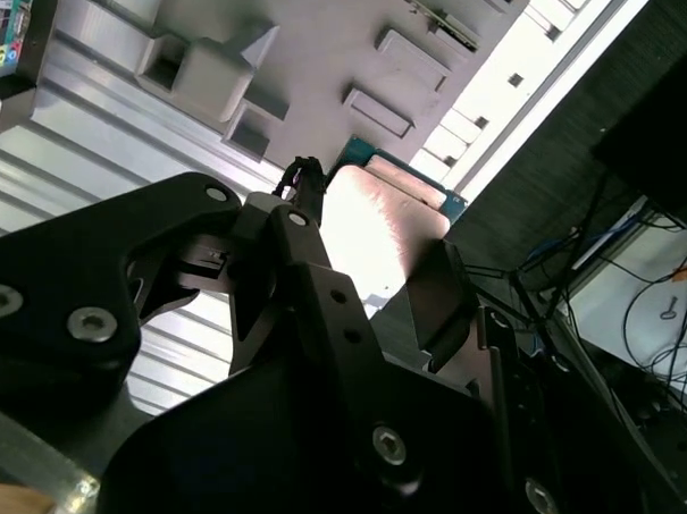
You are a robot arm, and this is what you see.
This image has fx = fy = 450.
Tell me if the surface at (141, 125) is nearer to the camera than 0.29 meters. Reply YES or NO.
NO.

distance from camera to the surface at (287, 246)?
Around 10.1 centimeters.

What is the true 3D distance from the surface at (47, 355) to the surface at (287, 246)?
Around 5.2 centimeters.

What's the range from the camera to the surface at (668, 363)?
Around 151.2 centimeters.

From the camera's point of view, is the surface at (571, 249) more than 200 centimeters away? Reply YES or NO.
NO.

